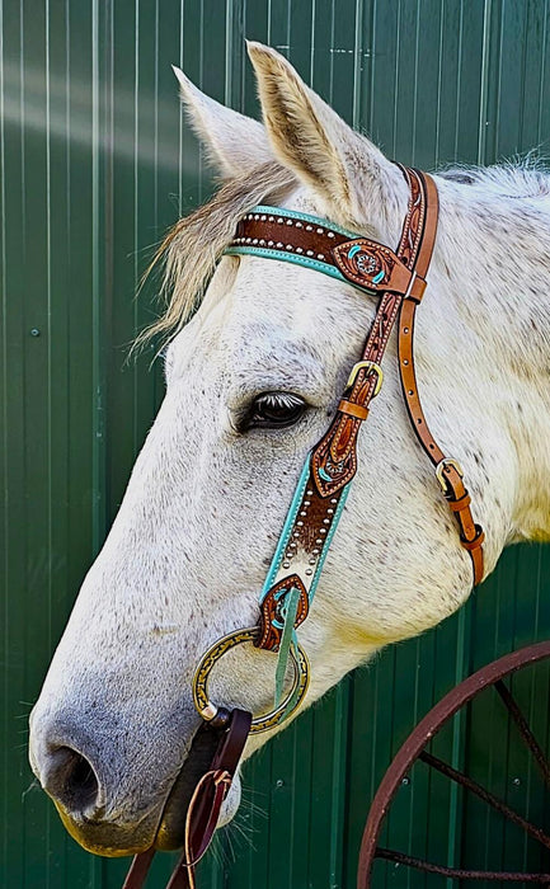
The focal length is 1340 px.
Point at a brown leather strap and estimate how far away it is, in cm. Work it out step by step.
Pixel: (413, 396)
Endpoints: (402, 168), (474, 583)
Apparent size = √((474 − 402)² + (583 − 168)²) = 421 px
Physical size ≈ 30.0 cm
Distance from the camera = focal length × physical size ÷ apparent size = 1340 × 30.0 ÷ 421 = 95.5 cm
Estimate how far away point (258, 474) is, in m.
0.94
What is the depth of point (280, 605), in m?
0.94
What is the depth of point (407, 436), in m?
0.96
